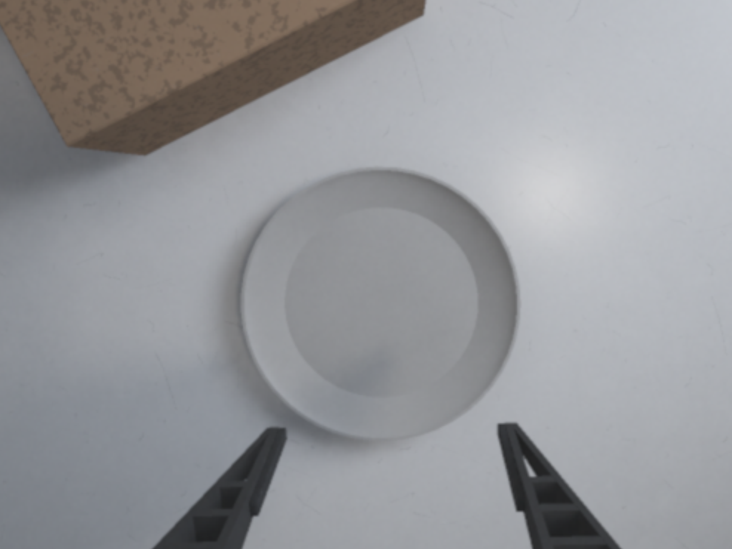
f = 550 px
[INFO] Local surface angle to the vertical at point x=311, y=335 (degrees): 90°
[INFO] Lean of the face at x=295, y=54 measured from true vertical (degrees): 0°
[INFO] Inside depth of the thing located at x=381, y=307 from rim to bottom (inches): 0.3 inches
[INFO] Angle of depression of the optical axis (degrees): 80°
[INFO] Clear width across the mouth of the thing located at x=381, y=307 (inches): 5.1 inches
